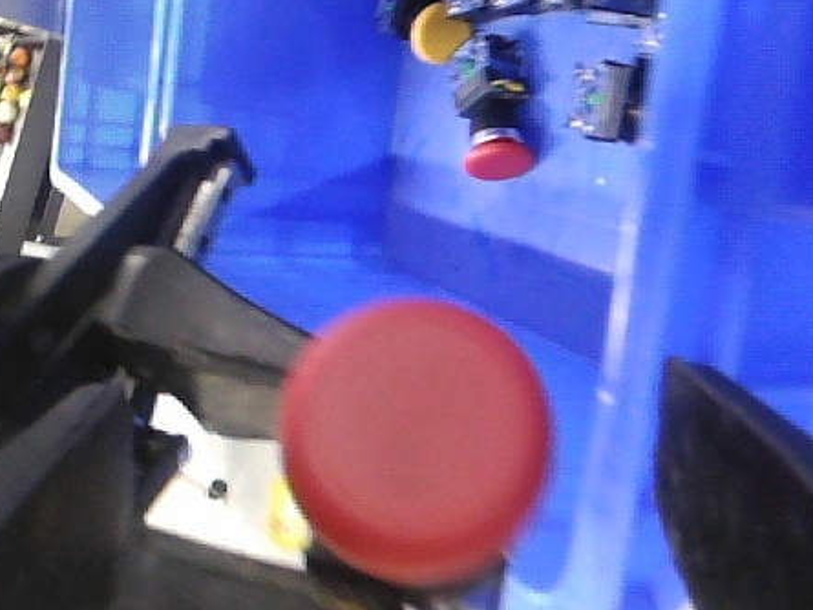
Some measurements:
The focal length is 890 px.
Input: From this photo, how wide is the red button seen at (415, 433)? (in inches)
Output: about 1.4 in
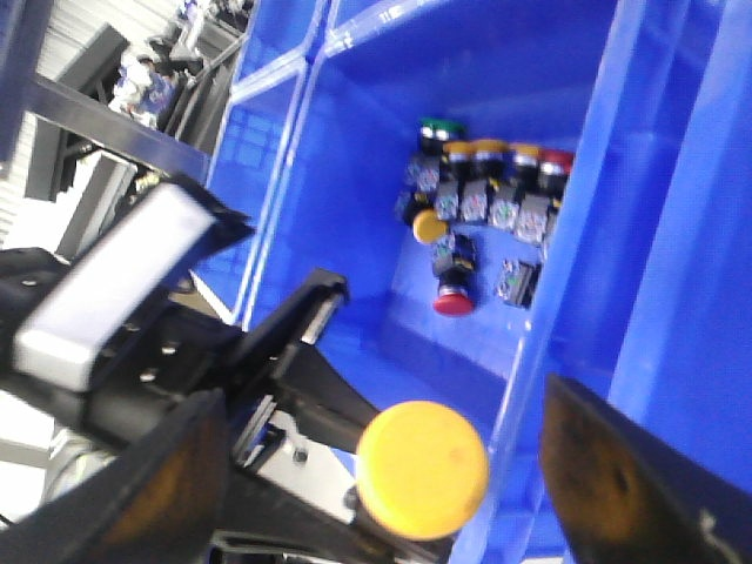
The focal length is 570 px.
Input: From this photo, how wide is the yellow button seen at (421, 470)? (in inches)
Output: about 1.5 in
